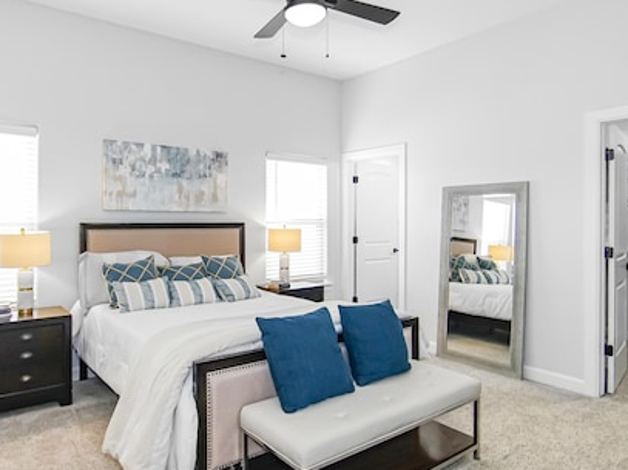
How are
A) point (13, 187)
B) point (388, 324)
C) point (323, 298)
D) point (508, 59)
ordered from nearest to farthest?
point (388, 324)
point (13, 187)
point (508, 59)
point (323, 298)

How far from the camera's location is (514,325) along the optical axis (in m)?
4.40

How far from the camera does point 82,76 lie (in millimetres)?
3968

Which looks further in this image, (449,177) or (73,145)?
(449,177)

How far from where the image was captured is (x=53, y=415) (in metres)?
3.31

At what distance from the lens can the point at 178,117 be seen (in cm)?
457

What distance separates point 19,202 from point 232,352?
2.49 meters

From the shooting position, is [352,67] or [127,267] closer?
[127,267]

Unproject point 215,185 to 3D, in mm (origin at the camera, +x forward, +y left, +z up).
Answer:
(4813, 1021, 509)

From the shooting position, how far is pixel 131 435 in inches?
91.9

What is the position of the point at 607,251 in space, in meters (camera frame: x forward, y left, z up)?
(3.98, -2.30, -0.13)

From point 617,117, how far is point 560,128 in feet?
1.35

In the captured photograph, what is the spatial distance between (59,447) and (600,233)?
414 cm

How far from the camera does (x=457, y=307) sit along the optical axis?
485 centimetres

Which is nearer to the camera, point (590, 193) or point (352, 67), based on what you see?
point (590, 193)

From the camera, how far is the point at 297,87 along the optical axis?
5.54m

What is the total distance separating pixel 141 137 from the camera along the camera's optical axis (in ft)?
14.2

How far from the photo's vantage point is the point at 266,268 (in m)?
5.29

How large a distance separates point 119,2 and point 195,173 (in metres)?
1.65

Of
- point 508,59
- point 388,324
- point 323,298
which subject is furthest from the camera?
point 323,298

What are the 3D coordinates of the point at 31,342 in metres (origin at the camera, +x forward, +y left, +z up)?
(3.33, 2.03, -0.77)

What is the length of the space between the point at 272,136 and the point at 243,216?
99 cm

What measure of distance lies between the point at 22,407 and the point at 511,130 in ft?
15.0
